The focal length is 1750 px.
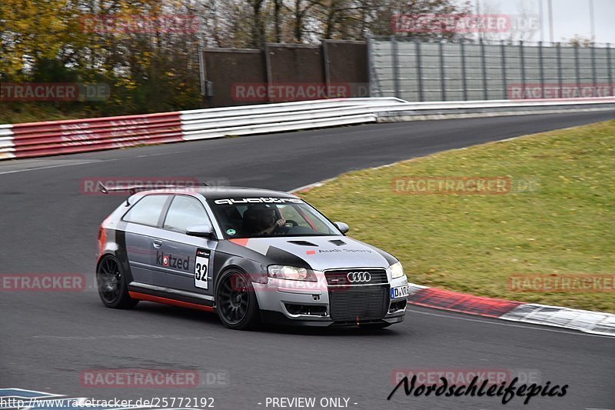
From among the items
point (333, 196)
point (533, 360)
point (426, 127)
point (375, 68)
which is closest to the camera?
point (533, 360)

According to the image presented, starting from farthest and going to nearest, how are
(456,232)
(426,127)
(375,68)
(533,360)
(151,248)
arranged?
(375,68), (426,127), (456,232), (151,248), (533,360)

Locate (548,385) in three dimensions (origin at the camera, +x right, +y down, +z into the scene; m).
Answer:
(1.83, 1.37, 13.29)

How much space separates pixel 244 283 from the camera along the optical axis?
17.1m

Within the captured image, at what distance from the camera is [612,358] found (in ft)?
51.8

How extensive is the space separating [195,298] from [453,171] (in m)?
21.5

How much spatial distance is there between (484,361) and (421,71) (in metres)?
59.5

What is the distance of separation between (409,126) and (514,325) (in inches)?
1673

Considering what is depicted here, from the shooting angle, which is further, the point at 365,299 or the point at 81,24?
the point at 81,24

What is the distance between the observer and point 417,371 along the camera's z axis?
14.0 m

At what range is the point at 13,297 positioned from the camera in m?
20.9

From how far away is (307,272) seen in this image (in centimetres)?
1678

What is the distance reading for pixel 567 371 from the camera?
14523mm

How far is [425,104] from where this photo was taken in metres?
70.4

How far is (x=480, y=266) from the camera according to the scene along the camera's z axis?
24859mm

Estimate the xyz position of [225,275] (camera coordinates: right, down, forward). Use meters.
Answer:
(-0.82, 0.70, 17.45)

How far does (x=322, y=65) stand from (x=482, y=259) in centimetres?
4606

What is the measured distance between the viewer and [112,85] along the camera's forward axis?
64.9 m

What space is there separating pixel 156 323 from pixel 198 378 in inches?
201

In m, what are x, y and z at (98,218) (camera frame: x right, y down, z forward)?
(-3.73, 0.23, 31.31)

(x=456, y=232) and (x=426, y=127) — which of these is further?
(x=426, y=127)

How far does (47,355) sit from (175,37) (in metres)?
55.0
